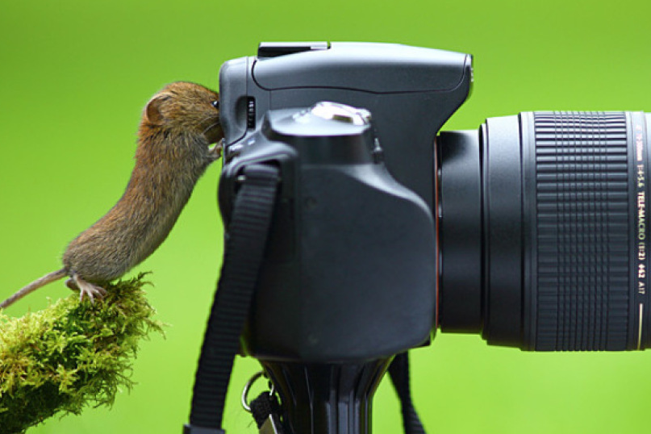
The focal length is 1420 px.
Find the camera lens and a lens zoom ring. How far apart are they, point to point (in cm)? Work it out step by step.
Camera lens: at (628, 231), depth ~ 45.6 cm
Lens zoom ring: at (583, 231), depth ~ 45.6 cm
Gap in the image plane ~ 1.4 cm
Depth gap = 45.6 - 45.6 = 0.0 cm
Distance = sqrt(gap in the image plane**2 + depth gap**2) = sqrt(1.4**2 + 0.0**2) = 1.4 cm
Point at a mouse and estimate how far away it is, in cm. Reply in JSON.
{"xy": [144, 194], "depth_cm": 47.3}
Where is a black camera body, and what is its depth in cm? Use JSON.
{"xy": [344, 192], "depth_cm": 41.0}
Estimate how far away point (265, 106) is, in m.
0.443
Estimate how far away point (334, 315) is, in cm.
41.2
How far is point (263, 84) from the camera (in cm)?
44.4
